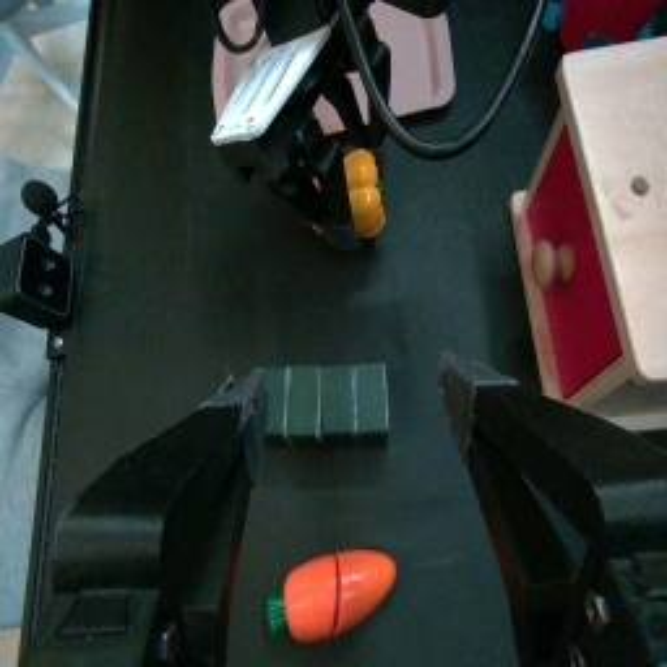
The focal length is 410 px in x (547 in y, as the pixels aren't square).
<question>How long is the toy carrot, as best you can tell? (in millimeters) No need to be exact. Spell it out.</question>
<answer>Seventy-nine millimetres</answer>
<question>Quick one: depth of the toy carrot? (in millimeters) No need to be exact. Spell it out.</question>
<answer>Two hundred forty-one millimetres</answer>
